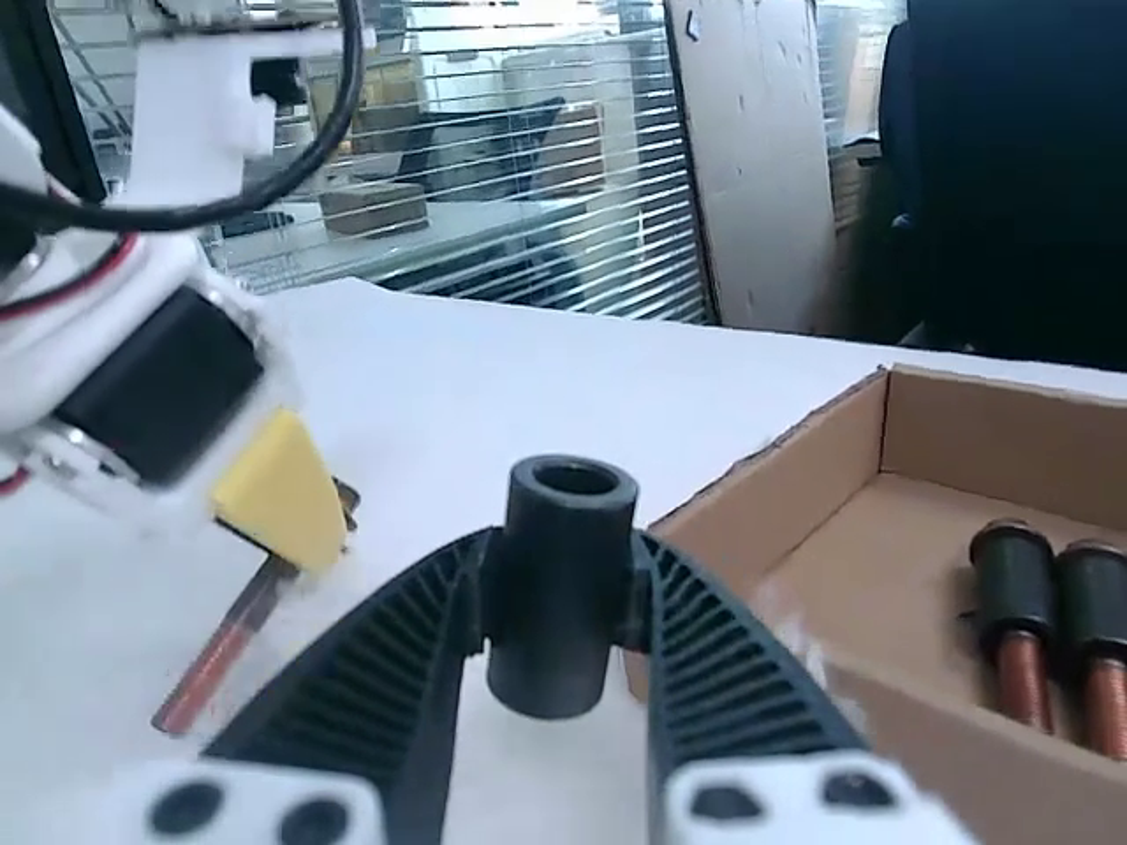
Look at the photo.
Does the black sleeve near (x=567, y=606) stretch wider than 4 centimetres? (yes/no) no
The black sleeve near (x=567, y=606) length? Reply in plain English. I make the black sleeve near (x=567, y=606) about 3.9 centimetres.
So how far away from us is the black sleeve near (x=567, y=606) in this picture? Reply in plain English. 11.3 centimetres or so.
